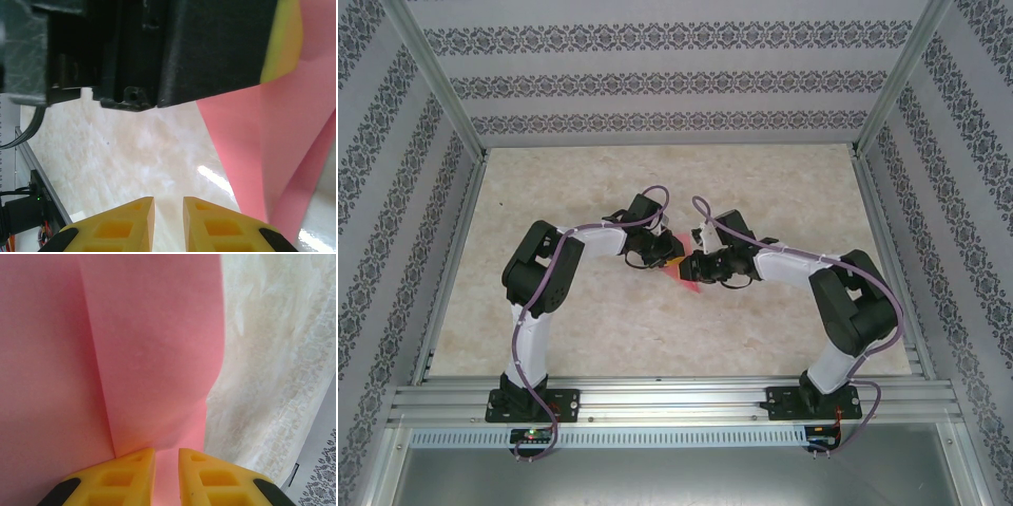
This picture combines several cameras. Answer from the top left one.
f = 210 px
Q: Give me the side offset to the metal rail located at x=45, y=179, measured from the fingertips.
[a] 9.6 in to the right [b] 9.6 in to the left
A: b
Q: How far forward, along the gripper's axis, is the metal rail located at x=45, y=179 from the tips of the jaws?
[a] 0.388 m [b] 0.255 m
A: b
